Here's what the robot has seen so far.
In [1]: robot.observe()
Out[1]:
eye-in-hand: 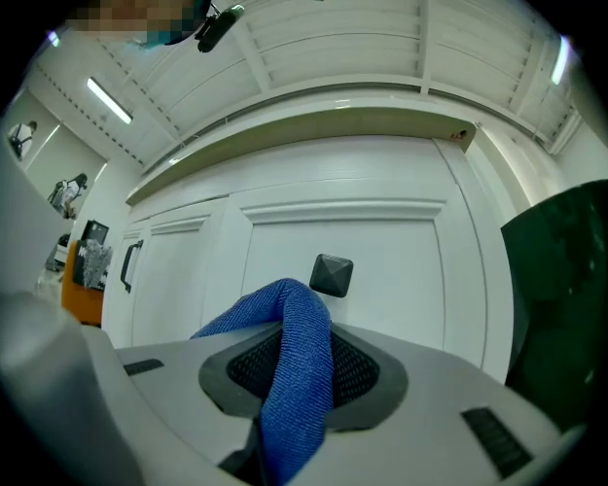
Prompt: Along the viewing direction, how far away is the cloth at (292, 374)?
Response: Around 0.063 m

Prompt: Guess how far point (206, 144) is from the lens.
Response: Around 0.207 m

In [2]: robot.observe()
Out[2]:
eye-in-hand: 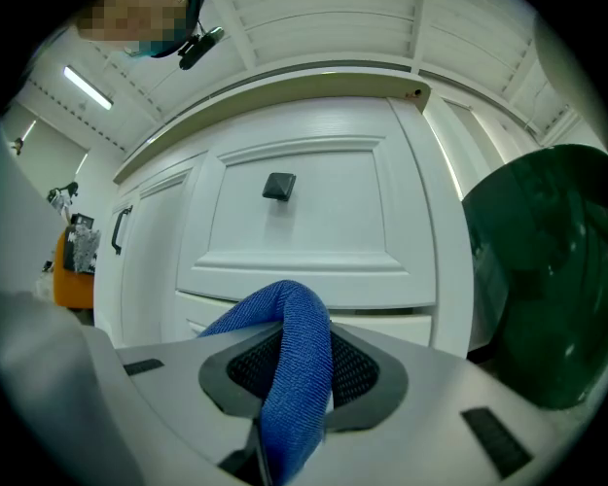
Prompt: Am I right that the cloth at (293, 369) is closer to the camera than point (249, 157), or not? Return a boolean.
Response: True

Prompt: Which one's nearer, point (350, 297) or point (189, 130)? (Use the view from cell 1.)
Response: Point (350, 297)

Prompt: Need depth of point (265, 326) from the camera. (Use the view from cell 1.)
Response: Around 0.090 m

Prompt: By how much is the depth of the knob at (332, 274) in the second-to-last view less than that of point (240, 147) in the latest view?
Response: 0.068 m

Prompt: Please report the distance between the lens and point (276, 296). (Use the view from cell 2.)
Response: Around 0.098 m

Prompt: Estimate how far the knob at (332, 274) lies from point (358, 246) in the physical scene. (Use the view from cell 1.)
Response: Around 0.039 m

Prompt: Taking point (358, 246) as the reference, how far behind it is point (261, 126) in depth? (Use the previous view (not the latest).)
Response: Around 0.056 m

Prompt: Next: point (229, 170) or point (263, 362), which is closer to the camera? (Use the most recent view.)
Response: Point (263, 362)

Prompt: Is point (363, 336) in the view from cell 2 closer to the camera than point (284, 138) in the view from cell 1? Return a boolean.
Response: True

